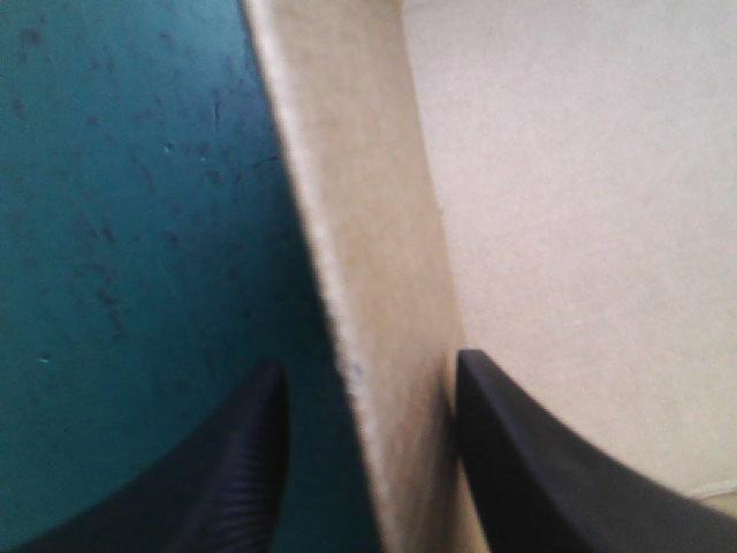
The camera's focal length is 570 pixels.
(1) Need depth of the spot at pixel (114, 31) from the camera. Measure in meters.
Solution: 0.158 meters
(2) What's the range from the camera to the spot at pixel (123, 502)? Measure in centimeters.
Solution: 7.0 centimeters
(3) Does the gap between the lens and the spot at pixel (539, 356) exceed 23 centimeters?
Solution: no
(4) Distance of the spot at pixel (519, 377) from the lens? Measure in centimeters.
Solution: 17.6 centimeters
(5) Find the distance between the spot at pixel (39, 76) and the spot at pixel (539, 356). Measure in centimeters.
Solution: 16.6 centimeters
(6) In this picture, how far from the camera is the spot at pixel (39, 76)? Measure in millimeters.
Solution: 159 millimeters
